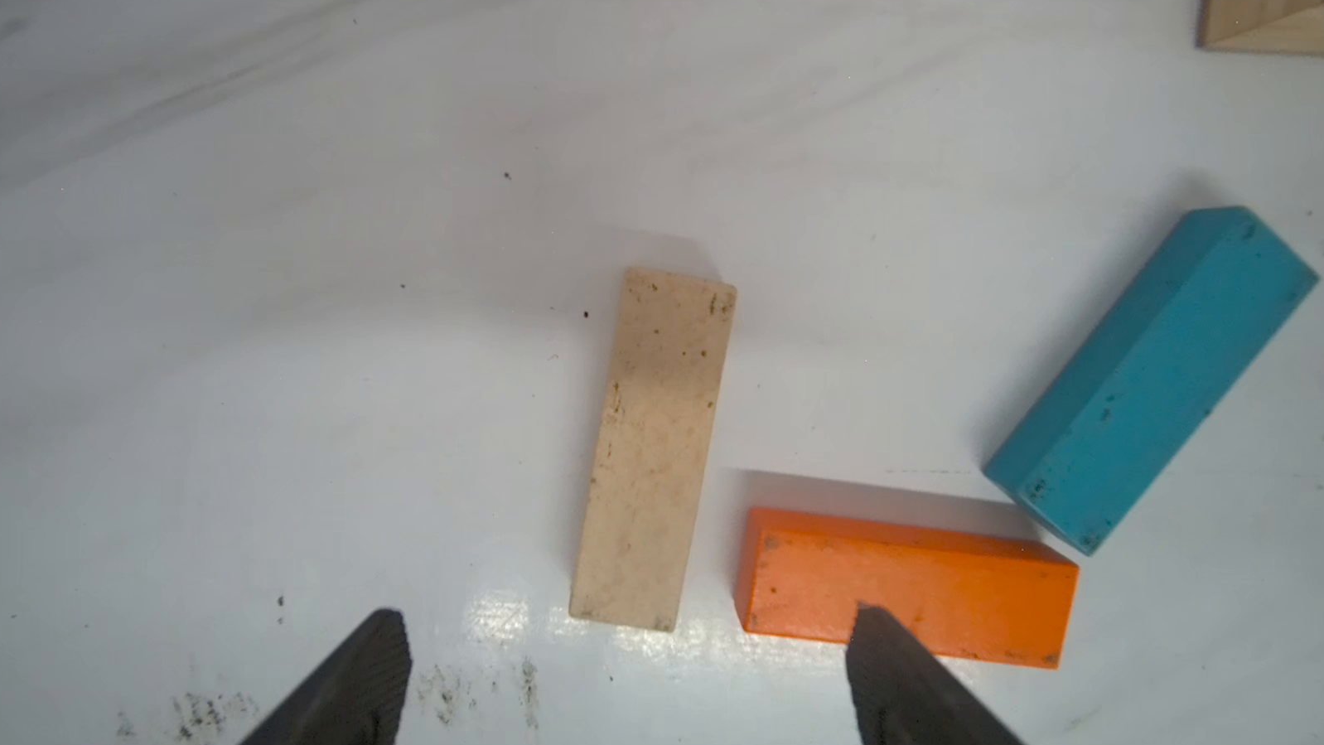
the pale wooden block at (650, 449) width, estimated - 2.9cm.
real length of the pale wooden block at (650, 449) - 8.8cm.
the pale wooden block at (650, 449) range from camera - 14.4cm.
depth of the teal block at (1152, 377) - 14.6cm.
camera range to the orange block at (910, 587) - 15.1cm.
